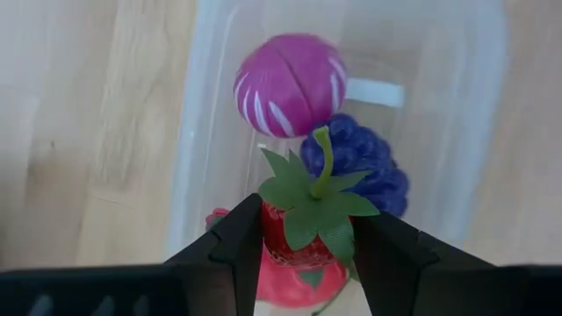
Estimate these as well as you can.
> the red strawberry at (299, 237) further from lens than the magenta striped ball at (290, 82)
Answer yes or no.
no
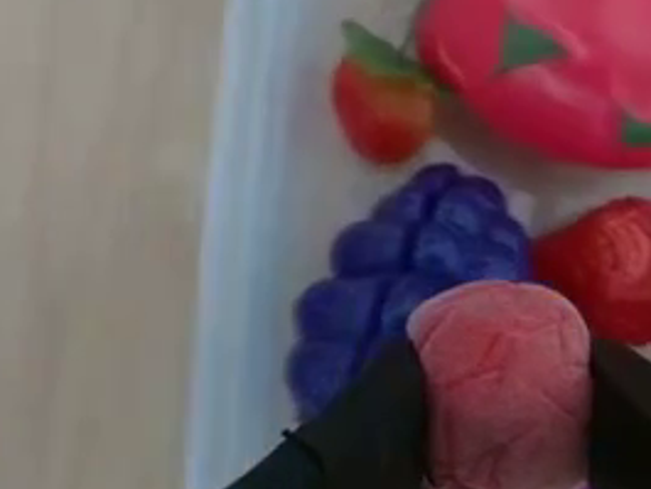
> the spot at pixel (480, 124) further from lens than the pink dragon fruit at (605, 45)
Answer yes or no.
yes
